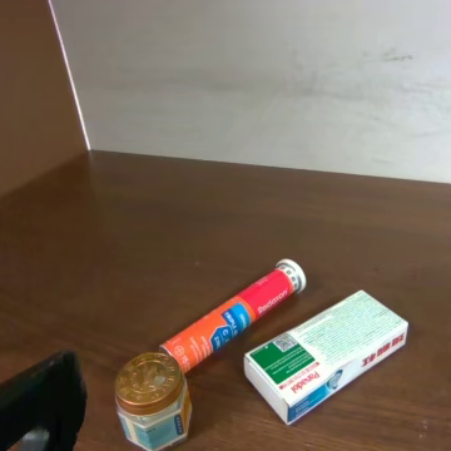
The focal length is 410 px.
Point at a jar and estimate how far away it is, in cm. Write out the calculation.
Pixel: (153, 401)
Edges: (117, 410), (187, 392)
Apparent span = sqrt((187 - 117)**2 + (410 - 392)**2) = 72 px
Actual span ~ 4.0 cm
Depth = focal length * actual span / apparent span = 410 * 4.0 / 72 = 22.8 cm
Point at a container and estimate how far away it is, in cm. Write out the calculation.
Pixel: (206, 336)
Edges: (226, 302), (245, 328)
Apparent span = sqrt((245 - 226)**2 + (328 - 302)**2) = 32 px
Actual span ~ 2.6 cm
Depth = focal length * actual span / apparent span = 410 * 2.6 / 32 = 33.3 cm
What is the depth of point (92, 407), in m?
0.282
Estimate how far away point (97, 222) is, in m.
0.511
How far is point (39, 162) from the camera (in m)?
0.649
